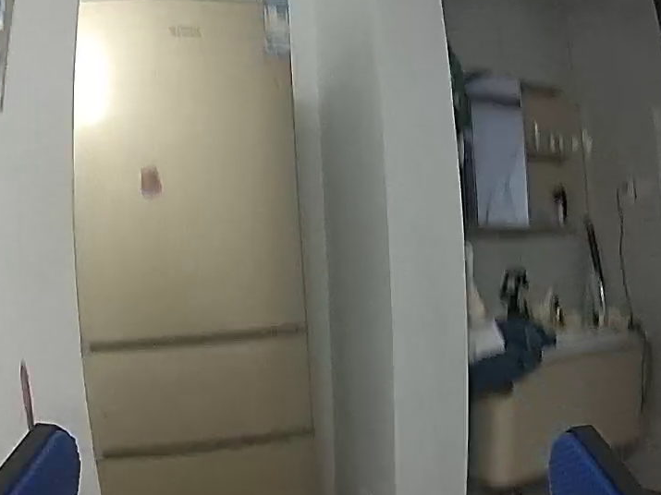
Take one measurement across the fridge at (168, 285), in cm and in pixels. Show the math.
Physical span ≈ 51.1 cm
Opposite edges: (78, 292), (302, 276)
Apparent span = √((302 − 78)² + (292 − 276)²) = 225 px
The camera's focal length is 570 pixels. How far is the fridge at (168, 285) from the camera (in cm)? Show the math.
Distance from the camera = focal length × physical span ÷ apparent span = 570 × 51.1 ÷ 225 = 129.5 cm
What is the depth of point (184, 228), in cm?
123.3
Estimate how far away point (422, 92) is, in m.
1.52
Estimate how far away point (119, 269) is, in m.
1.19
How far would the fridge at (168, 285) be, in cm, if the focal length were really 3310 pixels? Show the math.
Distance from the camera = focal length × physical span ÷ apparent span = 3310 × 51.1 ÷ 225 = 751.7 cm
